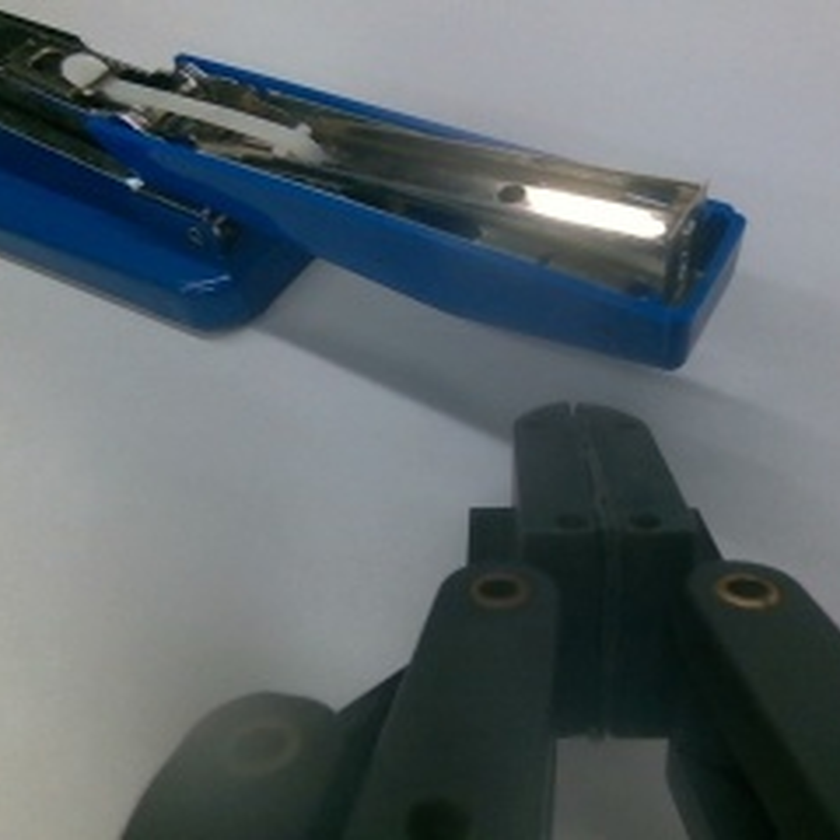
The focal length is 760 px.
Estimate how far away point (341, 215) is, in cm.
11.9
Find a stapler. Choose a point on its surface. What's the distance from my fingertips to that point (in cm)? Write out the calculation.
Where the fingertips would meet: pixel (566, 463), depth ≈ 11.2 cm
Stapler: pixel (166, 183), depth ≈ 13.9 cm
Forward = object depth - fingertip depth = 13.9 - 11.2 = 2.7 cm
Right of the fingertips ≈ -7.1 cm
Down from the fingertips ≈ -5.0 cm
Straight-line distance = √(forward² + right² + down²) = √(2.7² + (-7.1)² + (-5.0)²) = 9.1 cm
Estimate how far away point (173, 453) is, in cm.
13.3
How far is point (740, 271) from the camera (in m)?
0.151
